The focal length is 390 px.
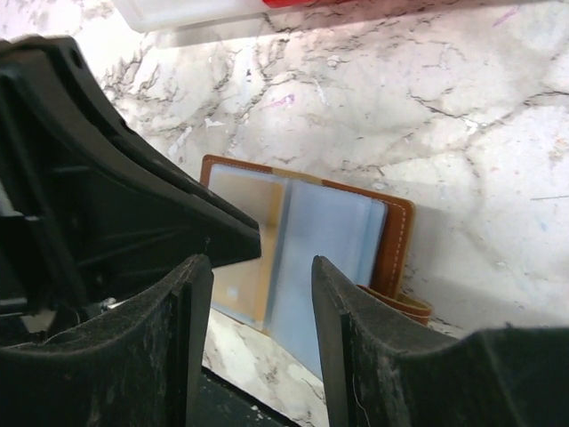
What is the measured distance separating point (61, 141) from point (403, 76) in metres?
0.155

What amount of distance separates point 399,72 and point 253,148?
0.323 feet

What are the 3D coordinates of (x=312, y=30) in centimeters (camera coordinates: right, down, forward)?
(1.6, -10.4, 22.0)

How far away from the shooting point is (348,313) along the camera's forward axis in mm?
89

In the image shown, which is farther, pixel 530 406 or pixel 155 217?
pixel 155 217

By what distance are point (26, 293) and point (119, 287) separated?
0.037 meters

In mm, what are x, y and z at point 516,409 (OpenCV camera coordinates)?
(19, 16, 31)

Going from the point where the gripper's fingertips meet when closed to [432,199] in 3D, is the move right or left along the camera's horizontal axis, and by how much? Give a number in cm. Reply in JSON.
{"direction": "right", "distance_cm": 8.0}

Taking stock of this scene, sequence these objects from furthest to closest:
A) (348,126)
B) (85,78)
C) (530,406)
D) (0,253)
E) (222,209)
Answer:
(348,126) > (222,209) > (85,78) > (0,253) > (530,406)

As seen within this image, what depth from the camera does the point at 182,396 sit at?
0.347 ft

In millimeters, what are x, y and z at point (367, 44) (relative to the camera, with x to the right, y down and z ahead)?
(43, -88, 202)

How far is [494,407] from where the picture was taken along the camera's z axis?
34mm

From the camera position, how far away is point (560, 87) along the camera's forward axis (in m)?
0.156

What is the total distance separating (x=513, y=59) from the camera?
16.5 cm

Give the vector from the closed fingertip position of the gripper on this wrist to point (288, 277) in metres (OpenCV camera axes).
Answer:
(0.012, 0.017, 0.072)

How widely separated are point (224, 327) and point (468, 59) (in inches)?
8.48

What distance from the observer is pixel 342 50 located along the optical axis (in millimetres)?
210

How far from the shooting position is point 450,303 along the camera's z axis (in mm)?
182

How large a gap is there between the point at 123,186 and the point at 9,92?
48 millimetres

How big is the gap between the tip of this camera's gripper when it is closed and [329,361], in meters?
0.051

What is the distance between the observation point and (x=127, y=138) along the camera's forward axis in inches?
6.34

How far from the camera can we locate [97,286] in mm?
164

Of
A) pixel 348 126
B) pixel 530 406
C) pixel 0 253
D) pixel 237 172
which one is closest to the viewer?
pixel 530 406

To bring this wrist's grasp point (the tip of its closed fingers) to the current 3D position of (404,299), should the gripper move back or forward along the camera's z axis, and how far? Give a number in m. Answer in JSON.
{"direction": "forward", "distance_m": 0.040}

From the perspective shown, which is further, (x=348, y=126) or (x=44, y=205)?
(x=348, y=126)

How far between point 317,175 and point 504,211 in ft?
0.311

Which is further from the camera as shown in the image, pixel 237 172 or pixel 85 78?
pixel 237 172
